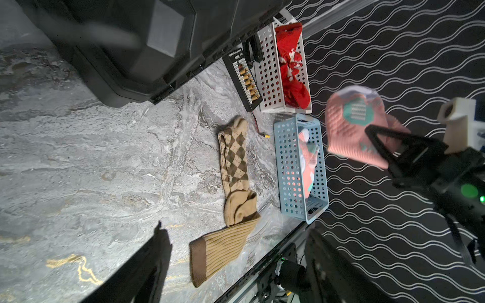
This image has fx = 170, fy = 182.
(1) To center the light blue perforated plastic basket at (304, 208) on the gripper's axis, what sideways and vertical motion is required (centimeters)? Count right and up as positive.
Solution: (17.8, -27.1)
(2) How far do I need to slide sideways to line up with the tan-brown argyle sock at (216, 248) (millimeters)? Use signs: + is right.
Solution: -44
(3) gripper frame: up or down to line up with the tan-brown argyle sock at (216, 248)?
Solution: down
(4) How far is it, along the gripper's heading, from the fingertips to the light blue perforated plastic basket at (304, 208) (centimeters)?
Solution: 27.6
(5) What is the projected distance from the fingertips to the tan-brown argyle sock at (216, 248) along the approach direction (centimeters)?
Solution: 14.4
